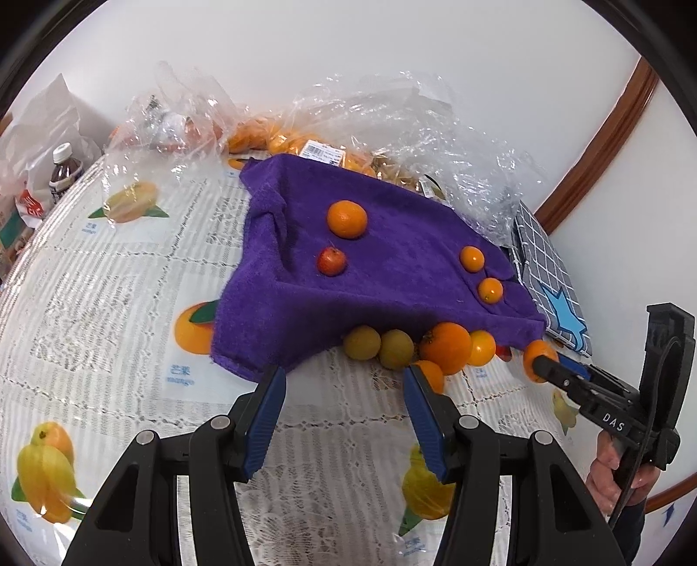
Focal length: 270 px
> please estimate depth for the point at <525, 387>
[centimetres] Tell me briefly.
The point at <525, 387> is at a depth of 23.9 cm.
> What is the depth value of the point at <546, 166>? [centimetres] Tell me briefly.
The camera is separated from the point at <546, 166> by 47.5 cm.
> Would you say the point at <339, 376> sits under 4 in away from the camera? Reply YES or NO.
NO
